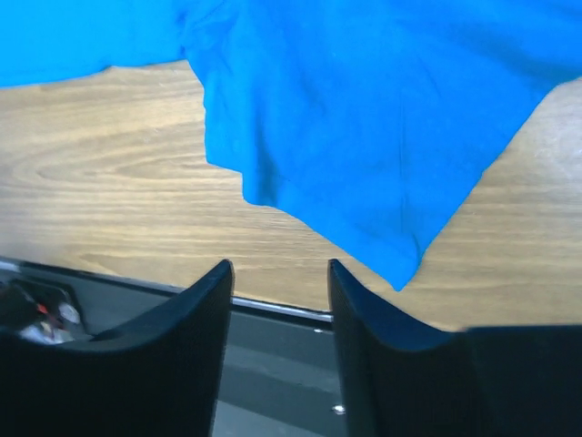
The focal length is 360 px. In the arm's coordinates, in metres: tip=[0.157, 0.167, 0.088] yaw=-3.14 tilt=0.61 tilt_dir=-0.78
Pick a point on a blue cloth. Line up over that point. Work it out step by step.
Blue cloth: pixel (360, 114)
Where the gripper would land: (340, 202)
Offset right in the image ~ 0.008 m
Offset up in the image ~ 0.052 m
Image right, in the arm's axes = (cos(yaw), sin(yaw)) = (cos(-3.14), sin(-3.14)) = (-1.000, -0.002)
Image up, in the arm's axes = (-sin(yaw), cos(yaw)) = (0.002, -1.000)
Move = offset right * image right + offset up * image up = 0.008 * (-1.000, -0.002) + 0.052 * (0.002, -1.000) = (-0.008, -0.052) m
Target = tip + move = (0.157, 0.167) + (-0.008, -0.052) = (0.149, 0.115) m
Distance to move = sqrt((-0.008)**2 + (-0.052)**2) = 0.053 m
Lined up to begin with (within 0.02 m)? 0.053 >= 0.02, so no
